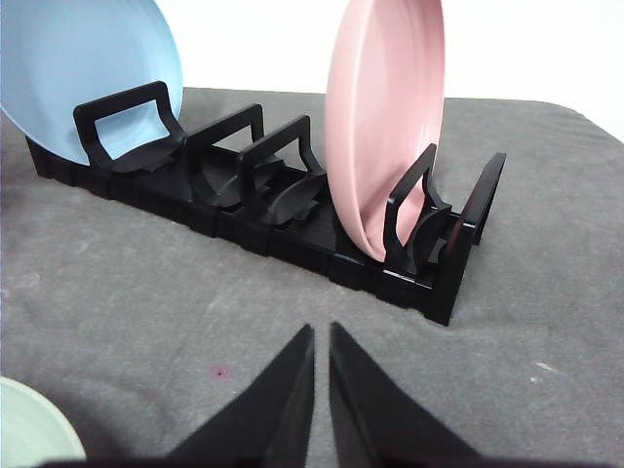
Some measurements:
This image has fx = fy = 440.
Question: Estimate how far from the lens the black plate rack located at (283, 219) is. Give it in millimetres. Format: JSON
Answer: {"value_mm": 356}

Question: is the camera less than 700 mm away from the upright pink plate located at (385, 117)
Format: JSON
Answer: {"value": true}

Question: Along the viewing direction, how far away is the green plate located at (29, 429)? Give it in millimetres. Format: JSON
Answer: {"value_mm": 201}

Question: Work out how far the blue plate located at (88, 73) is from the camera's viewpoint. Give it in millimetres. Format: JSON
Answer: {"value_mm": 424}

